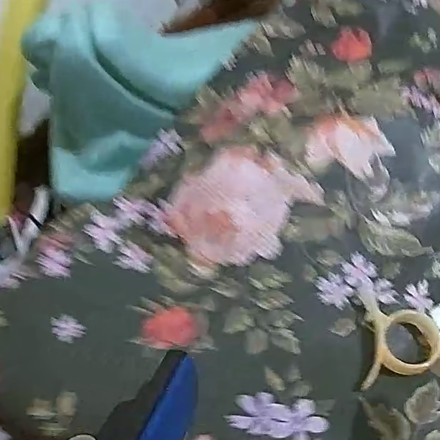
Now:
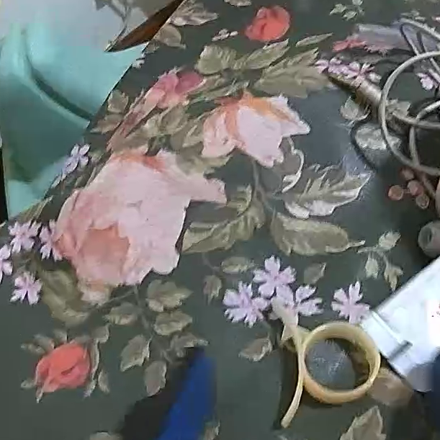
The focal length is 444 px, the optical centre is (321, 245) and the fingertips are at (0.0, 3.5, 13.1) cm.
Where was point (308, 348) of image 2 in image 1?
[386, 329]
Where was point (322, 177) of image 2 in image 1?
[402, 191]
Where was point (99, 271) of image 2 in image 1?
[208, 249]
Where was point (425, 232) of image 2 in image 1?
out of view
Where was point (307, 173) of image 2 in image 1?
[390, 187]
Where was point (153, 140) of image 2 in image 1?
[264, 144]
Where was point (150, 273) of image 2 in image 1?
[255, 256]
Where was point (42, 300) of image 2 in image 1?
[152, 270]
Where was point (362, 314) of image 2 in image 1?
[427, 306]
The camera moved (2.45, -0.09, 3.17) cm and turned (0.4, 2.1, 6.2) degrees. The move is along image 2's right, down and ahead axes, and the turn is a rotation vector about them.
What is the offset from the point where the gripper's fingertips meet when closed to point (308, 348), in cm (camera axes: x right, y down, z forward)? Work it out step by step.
Same point in image 1: (386, 329)
Lens distortion: small
Corrected for the turn = (386, 329) rotated by (-0.4, -2.1, -6.2) degrees = (378, 325)
Parallax in x = 378 - 308 = 70 px
Pixels from centre = 378 - 321 = 57 px
Depth = (focal length × move right - pixels from centre × move ahead) / parallax = (444 × 2.45 - 57 × 3.17) / 70 = (1087.8 - 180.69) / 70 = 907.11 / 70 = 13.0 cm
Right of the camera = (x - centre x) × depth / focal length = (308 - 321) × 13.0 / 444 = -0.4 cm
Down from the camera = (y - centre y) × depth / focal length = (348 - 245) × 13.0 / 444 = 3.0 cm
From the fingertips = (right, down, depth) - fingertips = (-0.4, 3.0, 13.0) - (0.0, 3.5, 13.1) = (-0.4, -0.5, -0.1) cm
Would the fingertips close on that exact spot? yes
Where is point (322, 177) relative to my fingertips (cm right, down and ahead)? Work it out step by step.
Same point in image 1: (402, 191)
Lens distortion: small
Corrected for the turn = (402, 191) rotated by (-0.4, -2.1, -6.2) degrees = (379, 187)
Parallax in x = 379 - 322 = 57 px
Pixels from centre = 379 - 321 = 58 px
Depth = (focal length × move right - pixels from centre × move ahead) / parallax = (444 × 2.45 - 58 × 3.17) / 57 = (1087.8 - 183.86) / 57 = 903.94 / 57 = 15.9 cm
Right of the camera = (x - centre x) × depth / focal length = (322 - 321) × 15.9 / 444 = 0.0 cm
Down from the camera = (y - centre y) × depth / focal length = (177 - 245) × 15.9 / 444 = -2.4 cm
From the fingertips = (right, down, depth) - fingertips = (0.0, -2.4, 15.9) - (0.0, 3.5, 13.1) = (0.0, -5.9, 2.8) cm
Would the fingertips close on that exact spot? no
